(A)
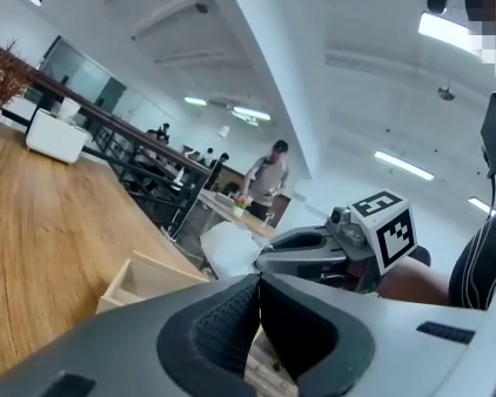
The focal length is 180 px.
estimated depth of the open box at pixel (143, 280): 1 foot
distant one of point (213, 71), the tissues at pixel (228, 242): point (213, 71)
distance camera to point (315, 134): 11 feet
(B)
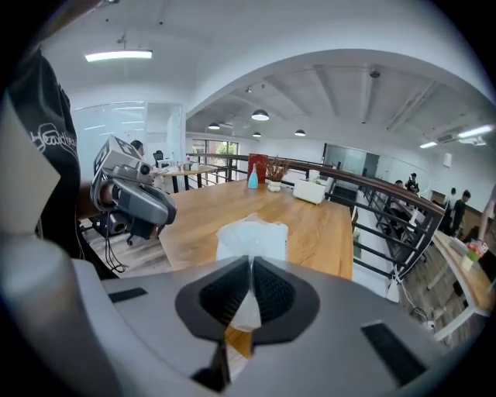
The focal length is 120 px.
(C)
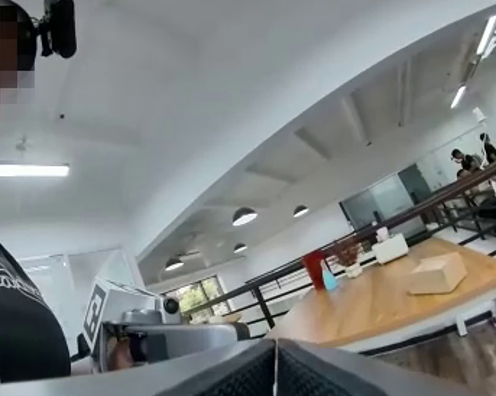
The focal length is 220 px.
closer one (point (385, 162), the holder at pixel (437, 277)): the holder at pixel (437, 277)
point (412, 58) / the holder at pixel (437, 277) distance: 16 feet
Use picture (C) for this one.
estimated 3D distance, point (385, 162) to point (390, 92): 9 feet
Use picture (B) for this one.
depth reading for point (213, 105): 14 feet
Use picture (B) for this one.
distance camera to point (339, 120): 14 feet
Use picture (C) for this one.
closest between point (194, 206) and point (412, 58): point (194, 206)
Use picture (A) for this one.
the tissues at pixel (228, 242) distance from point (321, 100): 11 feet
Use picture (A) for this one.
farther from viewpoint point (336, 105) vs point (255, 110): point (255, 110)
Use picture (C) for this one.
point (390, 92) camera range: 14 feet
